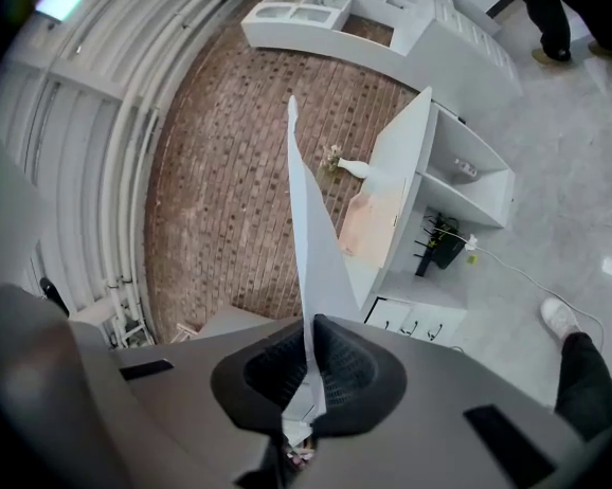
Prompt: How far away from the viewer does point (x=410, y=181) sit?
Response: 506 millimeters.

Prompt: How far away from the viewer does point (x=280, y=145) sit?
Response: 1087 millimeters.

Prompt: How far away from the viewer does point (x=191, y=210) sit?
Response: 1247 millimeters.

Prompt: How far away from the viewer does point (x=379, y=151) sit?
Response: 908 millimeters.

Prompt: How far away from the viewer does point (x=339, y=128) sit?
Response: 1029 millimeters.

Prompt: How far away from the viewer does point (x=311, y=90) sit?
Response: 966 millimeters.

